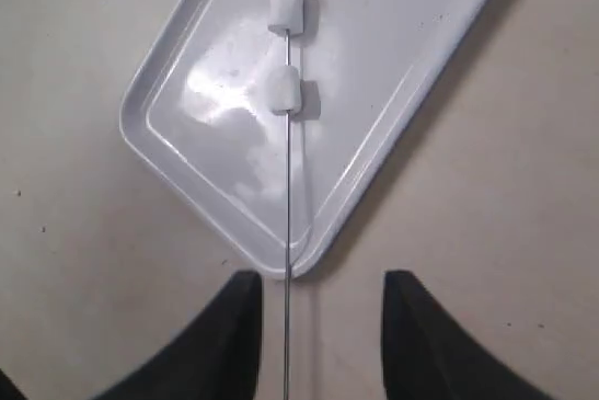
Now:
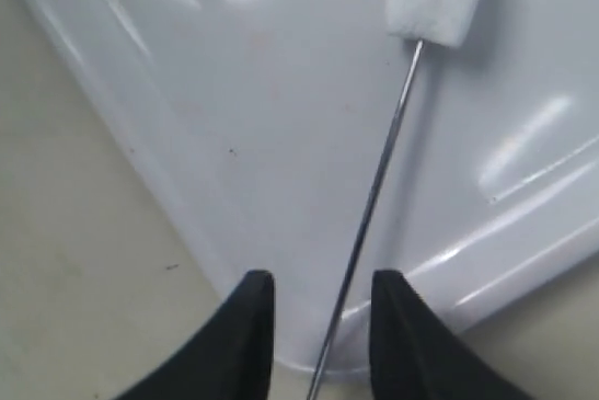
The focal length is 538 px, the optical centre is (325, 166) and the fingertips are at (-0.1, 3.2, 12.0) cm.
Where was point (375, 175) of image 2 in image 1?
[287, 176]
